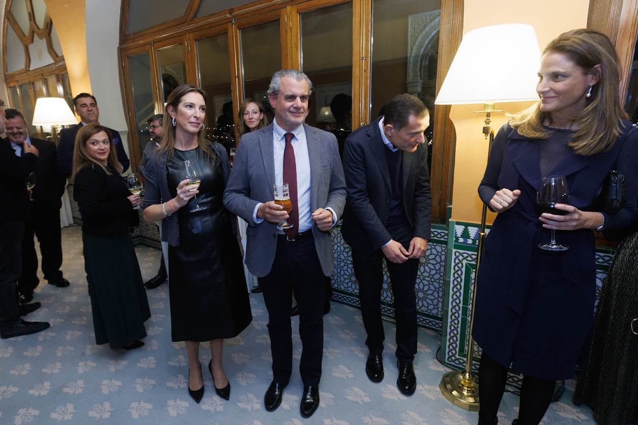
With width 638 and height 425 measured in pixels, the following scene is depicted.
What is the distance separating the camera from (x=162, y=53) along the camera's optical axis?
4.11m

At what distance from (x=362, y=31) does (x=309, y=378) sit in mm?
2457

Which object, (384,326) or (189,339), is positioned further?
(384,326)

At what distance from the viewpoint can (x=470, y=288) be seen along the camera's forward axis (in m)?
2.14

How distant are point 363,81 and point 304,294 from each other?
1811 millimetres

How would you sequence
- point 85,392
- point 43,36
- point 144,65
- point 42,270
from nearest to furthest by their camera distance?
point 85,392 → point 42,270 → point 144,65 → point 43,36

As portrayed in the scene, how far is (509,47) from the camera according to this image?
4.92 feet

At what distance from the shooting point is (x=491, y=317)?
1480 mm

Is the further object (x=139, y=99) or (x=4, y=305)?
(x=139, y=99)

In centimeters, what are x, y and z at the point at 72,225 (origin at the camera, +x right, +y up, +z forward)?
(-424, -23, 579)

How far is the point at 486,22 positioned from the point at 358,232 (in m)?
1.29

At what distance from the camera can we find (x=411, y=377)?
2.12m

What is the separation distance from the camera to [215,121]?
404cm

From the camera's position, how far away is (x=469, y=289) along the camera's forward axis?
2145mm

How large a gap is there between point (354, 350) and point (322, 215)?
1328mm

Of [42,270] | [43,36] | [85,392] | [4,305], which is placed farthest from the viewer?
[43,36]

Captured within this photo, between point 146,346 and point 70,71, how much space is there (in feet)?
13.1

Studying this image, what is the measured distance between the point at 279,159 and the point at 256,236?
15.5 inches

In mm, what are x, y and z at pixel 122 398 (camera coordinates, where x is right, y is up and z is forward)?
(-1162, -1097, 2016)

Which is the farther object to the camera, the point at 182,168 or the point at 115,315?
the point at 115,315

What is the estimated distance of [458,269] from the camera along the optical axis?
2170mm

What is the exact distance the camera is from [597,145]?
4.05ft

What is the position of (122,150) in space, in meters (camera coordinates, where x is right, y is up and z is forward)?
(-2.10, 0.66, 3.62)
